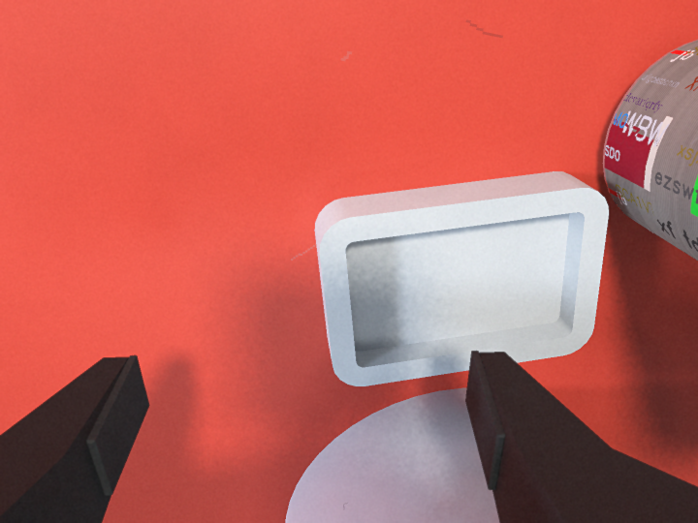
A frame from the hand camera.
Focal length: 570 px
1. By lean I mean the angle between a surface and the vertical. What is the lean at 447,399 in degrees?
7
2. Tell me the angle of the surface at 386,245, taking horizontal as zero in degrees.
0
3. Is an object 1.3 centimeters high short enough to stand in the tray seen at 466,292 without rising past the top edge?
no
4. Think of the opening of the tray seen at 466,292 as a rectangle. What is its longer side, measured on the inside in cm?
6.4
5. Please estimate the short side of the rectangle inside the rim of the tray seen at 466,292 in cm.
3.9
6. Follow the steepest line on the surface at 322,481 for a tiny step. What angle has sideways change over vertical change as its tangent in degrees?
7
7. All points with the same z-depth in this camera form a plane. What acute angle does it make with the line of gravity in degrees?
63
